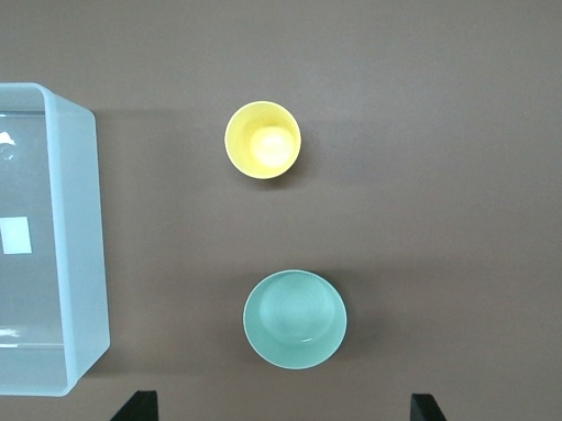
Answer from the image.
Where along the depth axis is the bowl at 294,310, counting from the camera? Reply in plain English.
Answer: The distance between the lens and the bowl at 294,310 is 54cm.
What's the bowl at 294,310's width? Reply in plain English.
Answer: The bowl at 294,310 has a width of 12cm.
